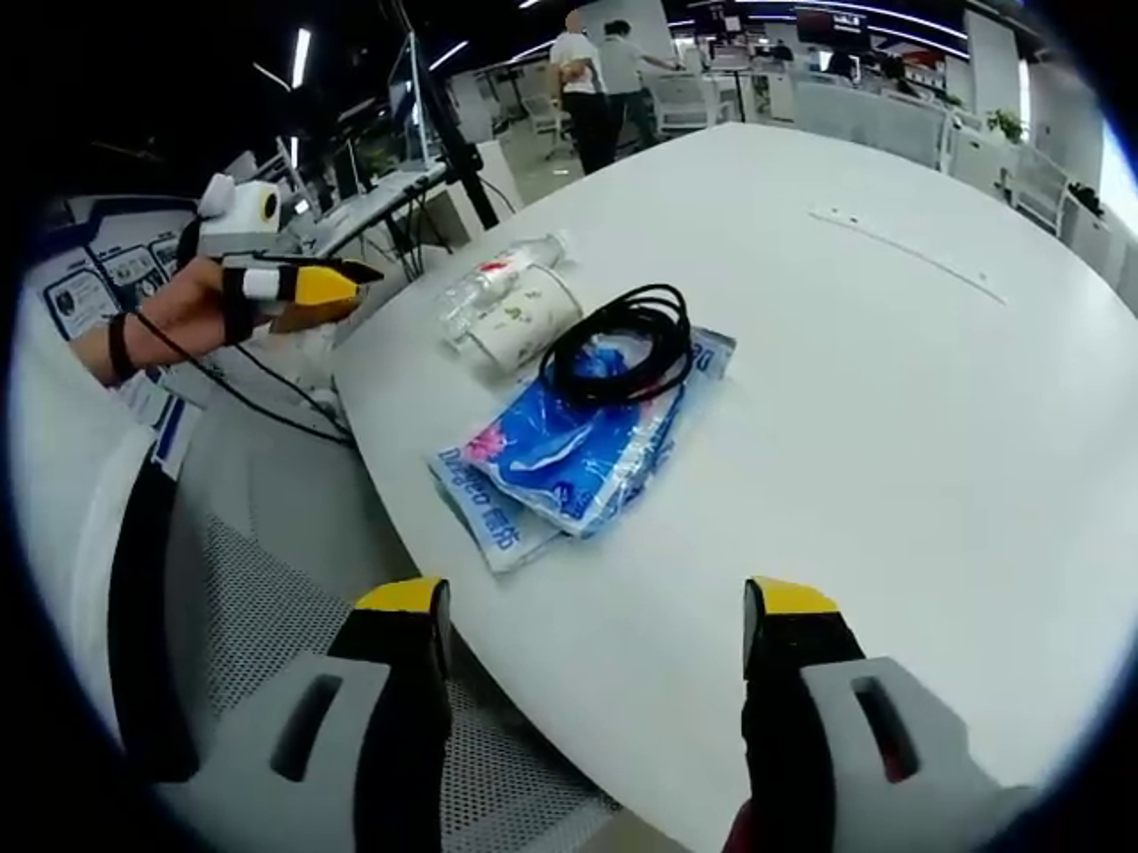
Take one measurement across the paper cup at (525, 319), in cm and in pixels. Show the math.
Actual span ≈ 8.4 cm
Edge pixels: (487, 355), (564, 284)
Span in the image = sqrt((564 - 487)^2 + (355 - 284)^2) = 105 px
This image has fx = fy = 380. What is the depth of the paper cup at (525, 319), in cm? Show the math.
Distance from the camera = focal length * actual span / span in the image = 380 * 8.4 / 105 = 30.4 cm
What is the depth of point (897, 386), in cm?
20.7
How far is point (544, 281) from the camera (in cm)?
28.8
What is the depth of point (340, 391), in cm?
40.0
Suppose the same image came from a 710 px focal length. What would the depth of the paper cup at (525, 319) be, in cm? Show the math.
Distance from the camera = focal length * actual span / span in the image = 710 * 8.4 / 105 = 56.8 cm
